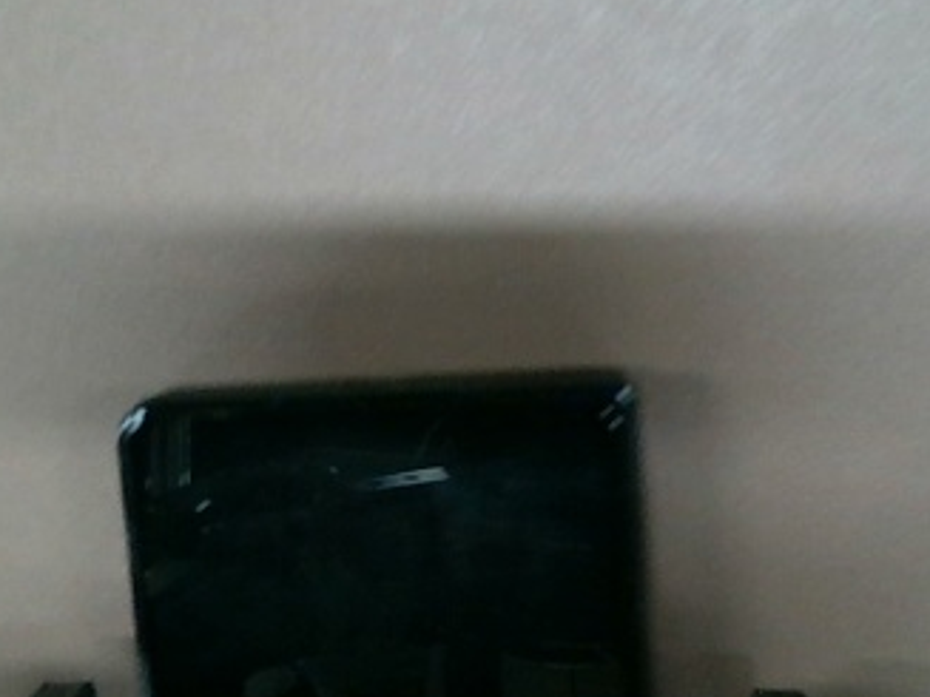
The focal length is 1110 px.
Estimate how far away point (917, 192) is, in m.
0.15
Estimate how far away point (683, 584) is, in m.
0.16
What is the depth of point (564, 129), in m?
0.15
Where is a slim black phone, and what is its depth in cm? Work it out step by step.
Position in the image: (393, 669)
Endpoints: (146, 690), (649, 666)
Apparent size = √((649 - 146)² + (690 - 666)²) = 504 px
Actual size ≈ 7.0 cm
Depth = focal length × actual size / apparent size = 1110 × 7.0 / 504 = 15.4 cm
